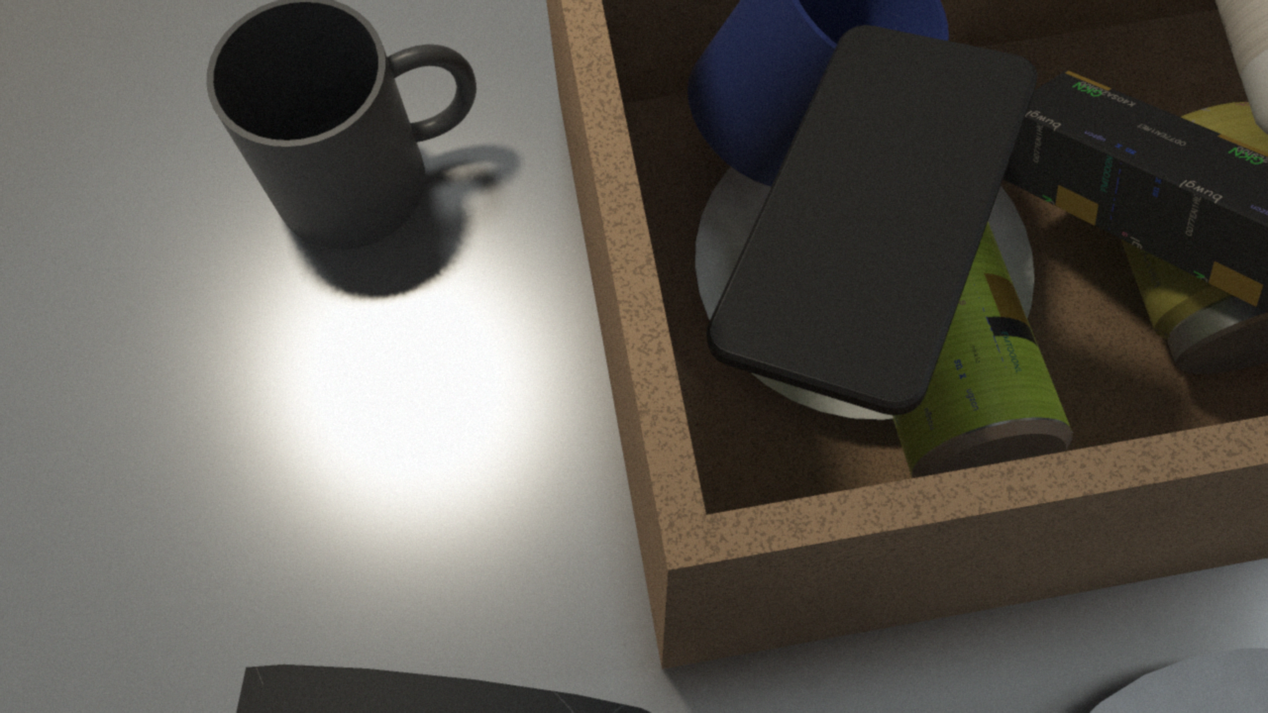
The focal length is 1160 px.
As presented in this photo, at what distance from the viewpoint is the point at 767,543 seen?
0.304m

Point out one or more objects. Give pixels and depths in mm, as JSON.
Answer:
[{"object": "phone", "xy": [875, 219], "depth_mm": 391}]

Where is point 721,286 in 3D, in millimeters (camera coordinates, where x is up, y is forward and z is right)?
(33, 553, 42)

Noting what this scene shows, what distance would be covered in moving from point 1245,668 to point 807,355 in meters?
0.263

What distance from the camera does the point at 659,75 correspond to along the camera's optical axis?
0.593m

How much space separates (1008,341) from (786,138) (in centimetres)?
12.3

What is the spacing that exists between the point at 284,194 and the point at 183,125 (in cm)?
11.6

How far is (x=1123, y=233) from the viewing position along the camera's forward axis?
497mm

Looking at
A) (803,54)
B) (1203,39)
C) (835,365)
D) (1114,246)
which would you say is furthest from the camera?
(1203,39)

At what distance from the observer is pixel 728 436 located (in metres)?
0.542

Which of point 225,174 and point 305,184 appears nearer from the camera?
point 305,184

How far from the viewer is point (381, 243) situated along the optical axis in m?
0.585

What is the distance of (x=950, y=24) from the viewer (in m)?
0.596

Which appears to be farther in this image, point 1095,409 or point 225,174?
point 225,174

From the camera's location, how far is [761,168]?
50.0cm

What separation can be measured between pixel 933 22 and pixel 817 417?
18.3 cm

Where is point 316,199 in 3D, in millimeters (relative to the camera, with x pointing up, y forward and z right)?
(73, 537, -147)

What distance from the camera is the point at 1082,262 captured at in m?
0.572
